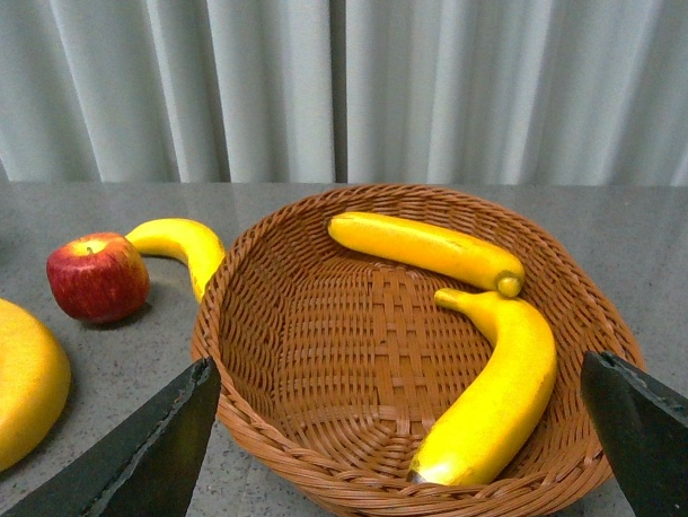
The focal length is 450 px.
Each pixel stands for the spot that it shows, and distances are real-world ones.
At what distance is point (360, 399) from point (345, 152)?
442 millimetres

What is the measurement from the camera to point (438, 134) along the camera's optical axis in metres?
0.614

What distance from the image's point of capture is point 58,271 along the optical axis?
333 mm

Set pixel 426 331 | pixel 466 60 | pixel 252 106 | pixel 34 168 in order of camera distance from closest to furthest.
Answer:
pixel 426 331, pixel 466 60, pixel 252 106, pixel 34 168

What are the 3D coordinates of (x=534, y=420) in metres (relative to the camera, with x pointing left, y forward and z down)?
(-0.098, 0.227, 0.083)

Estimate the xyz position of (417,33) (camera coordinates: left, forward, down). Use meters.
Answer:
(-0.093, 0.563, -0.283)

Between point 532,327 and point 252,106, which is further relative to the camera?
point 252,106

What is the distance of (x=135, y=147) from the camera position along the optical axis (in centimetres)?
65.9

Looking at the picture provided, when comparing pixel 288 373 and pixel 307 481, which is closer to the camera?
pixel 307 481

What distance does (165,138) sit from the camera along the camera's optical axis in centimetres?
66.8

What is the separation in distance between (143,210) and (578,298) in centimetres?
50.2

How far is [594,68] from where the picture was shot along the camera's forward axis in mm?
573

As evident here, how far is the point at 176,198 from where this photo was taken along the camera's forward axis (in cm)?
60.6

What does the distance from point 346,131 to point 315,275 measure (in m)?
0.297

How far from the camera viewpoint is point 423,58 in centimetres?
57.6

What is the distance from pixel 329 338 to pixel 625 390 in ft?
0.827

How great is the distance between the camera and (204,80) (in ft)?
2.029

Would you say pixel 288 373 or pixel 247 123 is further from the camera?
pixel 247 123

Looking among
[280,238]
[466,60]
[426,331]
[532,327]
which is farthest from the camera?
[466,60]

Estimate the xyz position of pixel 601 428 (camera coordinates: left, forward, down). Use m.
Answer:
(-0.055, 0.093, 0.036)

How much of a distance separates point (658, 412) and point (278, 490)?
0.206m

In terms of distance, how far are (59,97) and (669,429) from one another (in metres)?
0.775

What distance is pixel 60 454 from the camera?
259 mm
